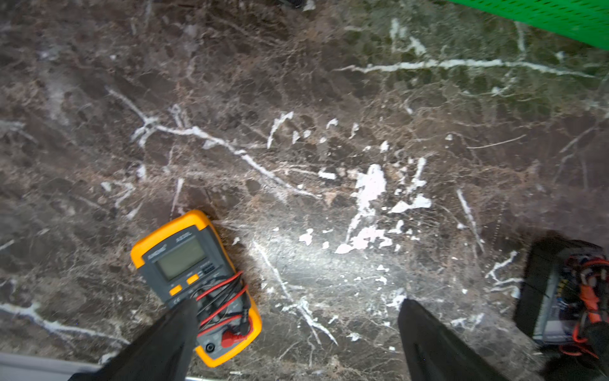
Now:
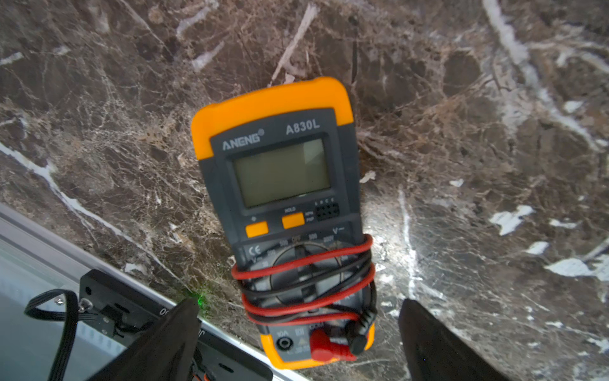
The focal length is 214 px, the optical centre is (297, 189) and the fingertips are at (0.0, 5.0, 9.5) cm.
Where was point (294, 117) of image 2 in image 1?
[179, 234]
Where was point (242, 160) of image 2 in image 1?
[160, 260]
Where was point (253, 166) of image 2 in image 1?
[166, 261]
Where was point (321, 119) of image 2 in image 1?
[191, 230]
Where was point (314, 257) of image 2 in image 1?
[207, 291]
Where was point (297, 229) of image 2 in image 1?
[196, 282]
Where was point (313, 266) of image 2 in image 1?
[210, 297]
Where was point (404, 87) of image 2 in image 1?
[233, 198]
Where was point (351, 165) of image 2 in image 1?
[211, 244]
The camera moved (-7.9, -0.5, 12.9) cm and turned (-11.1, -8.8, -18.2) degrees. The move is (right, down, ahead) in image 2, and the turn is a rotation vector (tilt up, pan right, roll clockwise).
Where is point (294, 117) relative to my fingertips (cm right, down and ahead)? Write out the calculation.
Same point in image 1: (179, 234)
Lens distortion: small
Without the rotation = (179, 234) rotated by (11.1, 8.8, 18.2) degrees = (218, 160)
Shift in x = 218 - 294 = -76 px
Pixels from centre = 218 - 297 = -79 px
Depth = (focal length * move right - pixels from centre * move ahead) / shift = (214 * (-7.9) - (-79) * 12.9) / (-76) = (-1690.6 - (-1019.1)) / (-76) = -671.5 / (-76) = 8.8 cm
Right of the camera: about -0.1 cm
Down from the camera: about -2.8 cm
From the fingertips = (right, down, depth) - fingertips = (-0.1, -2.8, 8.8) - (0.0, 5.0, 9.5) = (-0.1, -7.8, -0.7) cm
Between the fingers? no
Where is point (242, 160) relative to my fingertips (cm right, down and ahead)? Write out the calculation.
Same point in image 1: (160, 260)
Lens distortion: small
Without the rotation = (160, 260) rotated by (11.1, 8.8, 18.2) degrees = (198, 177)
Shift in x = 198 - 242 = -44 px
Pixels from centre = 198 - 297 = -99 px
Depth = (focal length * move right - pixels from centre * move ahead) / shift = (214 * (-7.9) - (-99) * 12.9) / (-44) = (-1690.6 - (-1277.1)) / (-44) = -413.5 / (-44) = 9.4 cm
Right of the camera = (x - centre x) * depth / focal length = (242 - 297) * 9.4 / 214 = -2.4 cm
Down from the camera = (y - centre y) * depth / focal length = (160 - 189) * 9.4 / 214 = -1.3 cm
From the fingertips = (right, down, depth) - fingertips = (-2.4, -1.3, 9.4) - (0.0, 5.0, 9.5) = (-2.4, -6.3, -0.1) cm
Between the fingers? no
